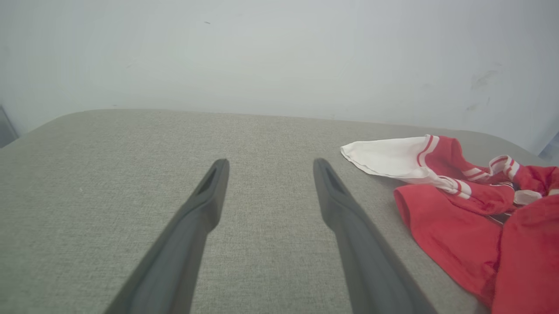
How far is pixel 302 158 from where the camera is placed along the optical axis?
0.319 metres

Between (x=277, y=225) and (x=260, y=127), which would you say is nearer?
(x=277, y=225)

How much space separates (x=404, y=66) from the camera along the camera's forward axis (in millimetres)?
604

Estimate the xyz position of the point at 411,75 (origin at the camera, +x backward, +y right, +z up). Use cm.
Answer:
(-62.0, 39.2, 22.3)

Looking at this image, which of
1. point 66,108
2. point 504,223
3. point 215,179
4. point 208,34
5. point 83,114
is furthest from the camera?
point 66,108

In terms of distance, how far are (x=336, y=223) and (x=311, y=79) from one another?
572 mm

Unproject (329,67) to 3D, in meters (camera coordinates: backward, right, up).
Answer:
(-0.586, 0.141, 0.229)

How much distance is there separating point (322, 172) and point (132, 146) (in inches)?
12.37

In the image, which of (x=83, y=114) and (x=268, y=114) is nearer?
(x=83, y=114)

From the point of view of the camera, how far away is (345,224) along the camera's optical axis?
0.070m

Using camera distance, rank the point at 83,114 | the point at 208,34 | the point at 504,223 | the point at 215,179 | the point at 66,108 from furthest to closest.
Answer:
the point at 66,108 → the point at 208,34 → the point at 83,114 → the point at 504,223 → the point at 215,179

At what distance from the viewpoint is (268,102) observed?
621 millimetres

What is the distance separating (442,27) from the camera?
0.555 metres

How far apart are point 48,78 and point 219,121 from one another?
52.0cm

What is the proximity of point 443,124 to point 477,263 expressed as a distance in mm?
691

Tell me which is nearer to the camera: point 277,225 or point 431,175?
point 277,225

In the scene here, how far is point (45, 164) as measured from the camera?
26.1cm

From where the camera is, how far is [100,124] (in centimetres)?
36.4

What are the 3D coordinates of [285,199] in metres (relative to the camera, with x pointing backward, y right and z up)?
(-0.248, 0.009, -0.056)

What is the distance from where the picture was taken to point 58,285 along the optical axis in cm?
15.4

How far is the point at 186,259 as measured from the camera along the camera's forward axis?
2.36 inches

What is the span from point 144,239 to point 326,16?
57.8 cm

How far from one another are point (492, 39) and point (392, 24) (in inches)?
13.10
